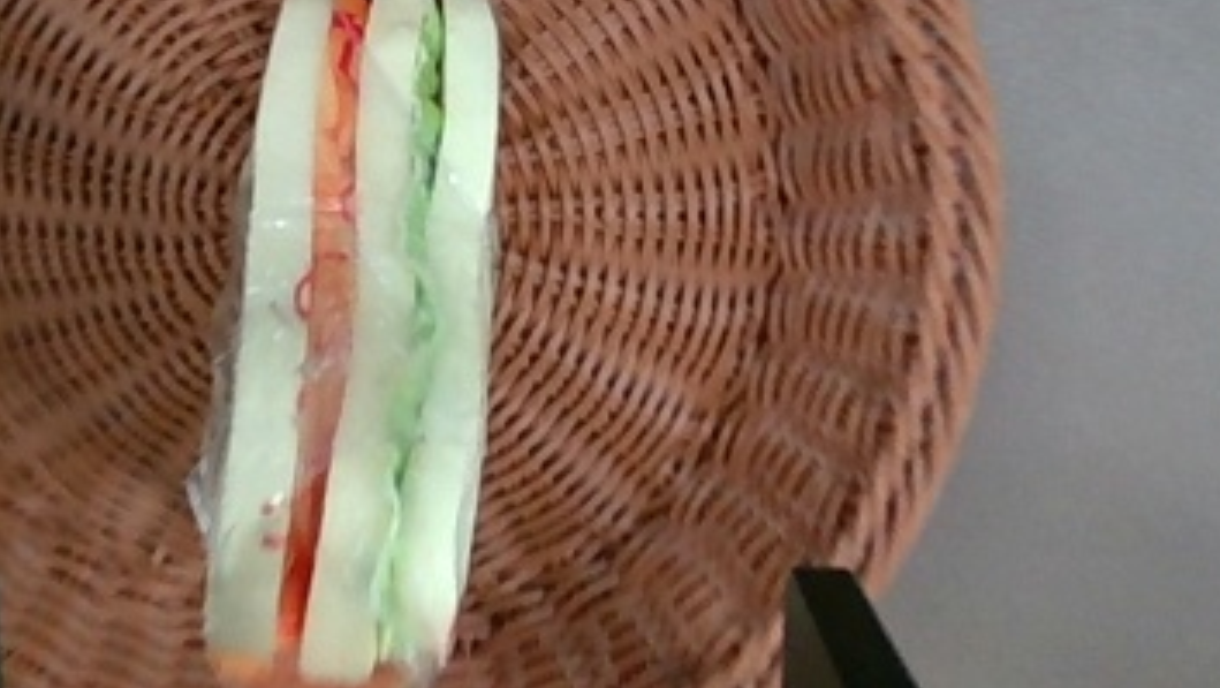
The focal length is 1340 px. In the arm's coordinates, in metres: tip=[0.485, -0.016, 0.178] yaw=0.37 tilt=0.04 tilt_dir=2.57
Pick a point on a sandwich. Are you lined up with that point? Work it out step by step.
Sandwich: pixel (368, 316)
Where the gripper would land: (444, 372)
Offset right in the image ~ -0.015 m
Offset up in the image ~ 0.011 m
Image right, in the arm's axes = (cos(yaw), sin(yaw)) = (cos(0.37), sin(0.37)) = (0.932, 0.362)
Image up, in the arm's axes = (-sin(yaw), cos(yaw)) = (-0.362, 0.932)
Move = offset right * image right + offset up * image up = -0.015 * (0.932, 0.362) + 0.011 * (-0.362, 0.932) = (-0.018, 0.005) m
Target = tip + move = (0.485, -0.016) + (-0.018, 0.005) = (0.467, -0.011) m
Length of the move = sqrt((-0.018)**2 + 0.005**2) = 0.019 m
Lined up (within 0.02 m)? 0.019 < 0.02, so yes
